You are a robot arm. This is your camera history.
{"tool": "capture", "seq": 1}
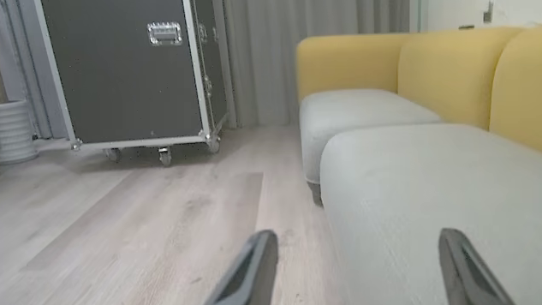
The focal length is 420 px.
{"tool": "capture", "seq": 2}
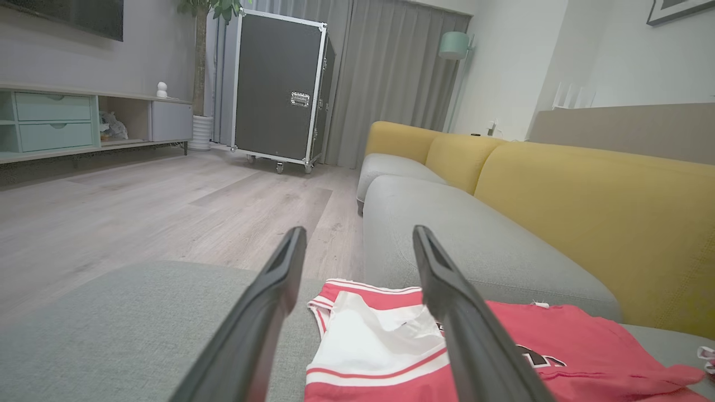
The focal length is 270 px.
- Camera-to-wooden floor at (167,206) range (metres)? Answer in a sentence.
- That's 1.42m.
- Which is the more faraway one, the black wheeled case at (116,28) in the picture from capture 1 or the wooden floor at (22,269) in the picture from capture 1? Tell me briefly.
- The black wheeled case.
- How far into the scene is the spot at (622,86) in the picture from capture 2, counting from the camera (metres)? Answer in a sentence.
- I'd estimate 1.37m.
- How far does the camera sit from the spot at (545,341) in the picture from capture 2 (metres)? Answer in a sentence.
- Its depth is about 0.33m.
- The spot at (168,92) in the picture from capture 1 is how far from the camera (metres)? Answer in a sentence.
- It's roughly 2.39m from the lens.
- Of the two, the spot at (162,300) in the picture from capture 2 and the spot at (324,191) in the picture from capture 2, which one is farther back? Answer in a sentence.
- The spot at (324,191) in the picture from capture 2, it's more distant.
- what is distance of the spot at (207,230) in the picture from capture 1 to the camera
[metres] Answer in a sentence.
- I'd say 1.57m.
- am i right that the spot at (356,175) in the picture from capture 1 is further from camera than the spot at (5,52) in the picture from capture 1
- no
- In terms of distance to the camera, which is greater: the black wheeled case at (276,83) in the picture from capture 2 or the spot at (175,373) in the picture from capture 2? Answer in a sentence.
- I think the black wheeled case at (276,83) in the picture from capture 2.
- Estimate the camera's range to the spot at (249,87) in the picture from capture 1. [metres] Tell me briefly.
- Looks like 3.49m.
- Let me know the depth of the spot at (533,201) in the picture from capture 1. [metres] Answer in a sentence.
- The depth is 0.64m.
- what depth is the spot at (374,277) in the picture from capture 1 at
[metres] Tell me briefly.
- Looks like 0.62m.
